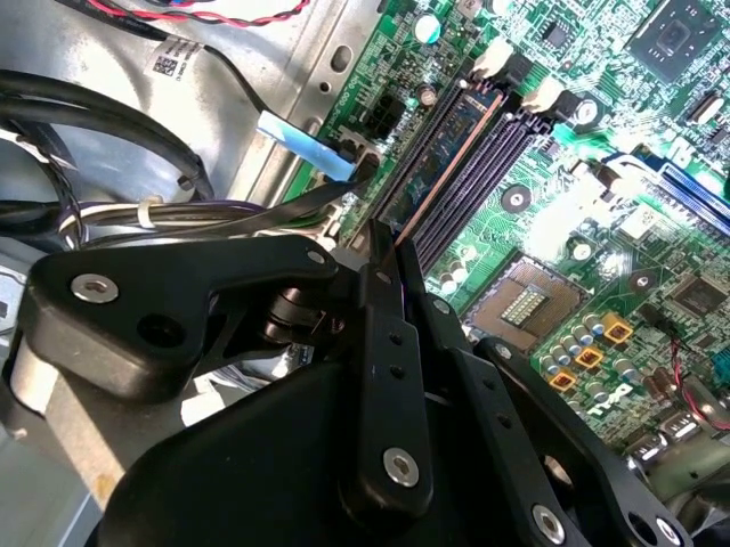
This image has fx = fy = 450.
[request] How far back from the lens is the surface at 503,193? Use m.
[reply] Its depth is about 0.179 metres.
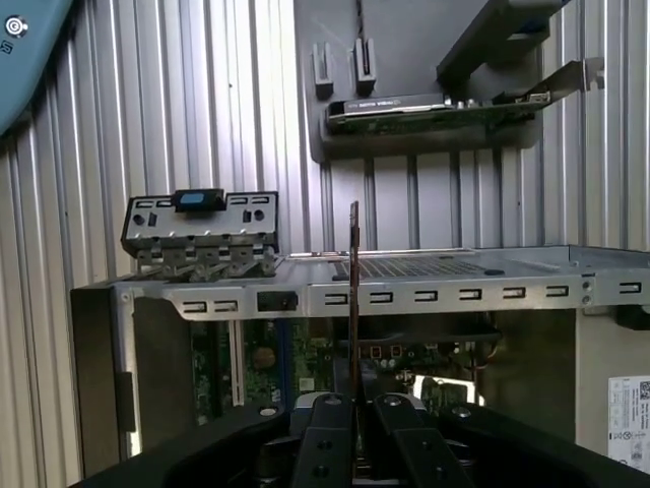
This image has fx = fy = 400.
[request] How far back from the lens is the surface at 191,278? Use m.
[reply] Its depth is about 0.243 metres.
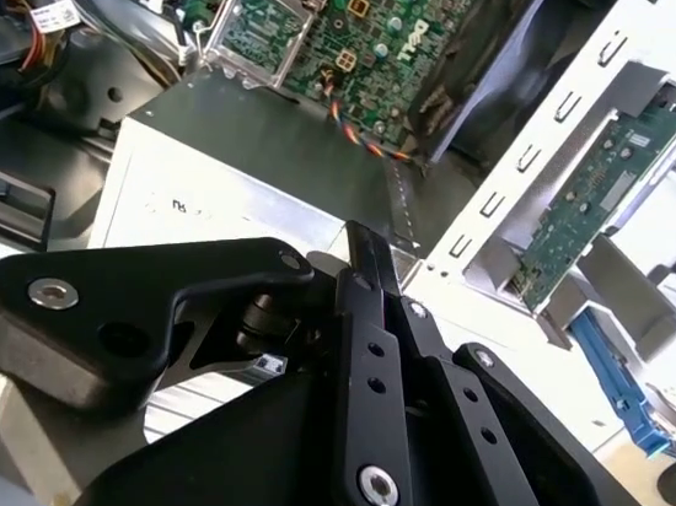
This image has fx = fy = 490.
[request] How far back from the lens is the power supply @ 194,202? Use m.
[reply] Its depth is about 0.216 metres.
